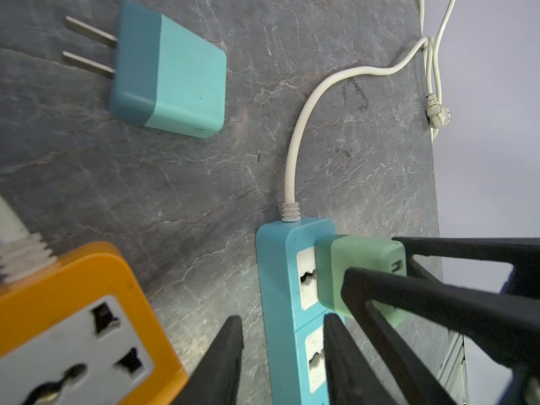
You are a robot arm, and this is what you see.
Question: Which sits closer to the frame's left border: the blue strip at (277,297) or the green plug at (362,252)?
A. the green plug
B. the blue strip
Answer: B.

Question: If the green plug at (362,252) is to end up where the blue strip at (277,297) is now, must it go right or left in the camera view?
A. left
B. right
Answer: A.

